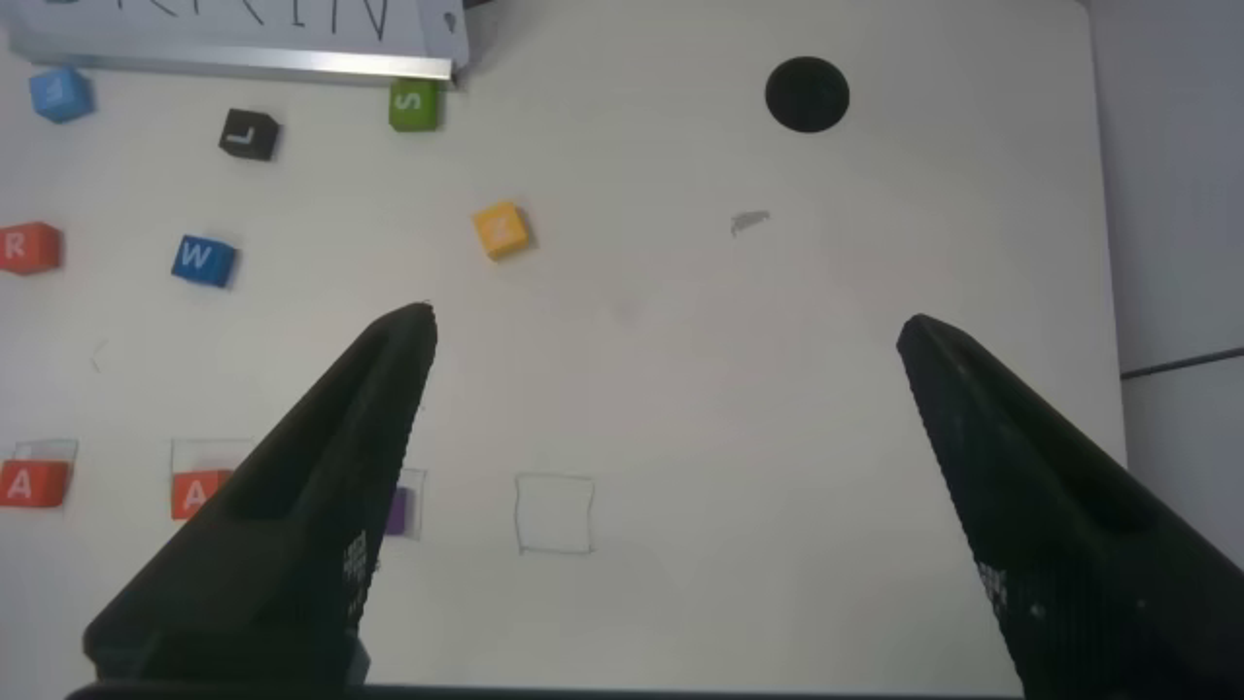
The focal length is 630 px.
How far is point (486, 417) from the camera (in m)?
0.414
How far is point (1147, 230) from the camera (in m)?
0.402
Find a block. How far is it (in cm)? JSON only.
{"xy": [63, 98], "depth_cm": 44.7}
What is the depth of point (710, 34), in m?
0.453
